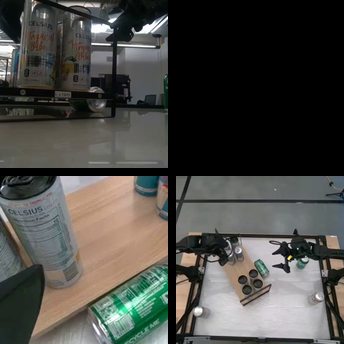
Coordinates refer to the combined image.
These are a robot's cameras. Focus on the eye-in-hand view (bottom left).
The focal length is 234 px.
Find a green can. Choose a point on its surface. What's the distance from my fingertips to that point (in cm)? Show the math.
Where the fingertips would meet: at (124, 277), depth ≈ 10.9 cm
Green can: at (140, 307), depth ≈ 25.9 cm
Ahead = object depth − fingertip depth = 25.9 − 10.9 = 15.0 cm
Right of the fingertips ≈ 3.3 cm
Down from the fingertips ≈ 5.9 cm
Distance = √(ahead² + right² + down²) = √(15.0² + 3.3² + 5.9²) = 16.5 cm
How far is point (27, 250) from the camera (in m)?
0.24
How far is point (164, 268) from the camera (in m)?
0.29
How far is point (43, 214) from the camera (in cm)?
20.0
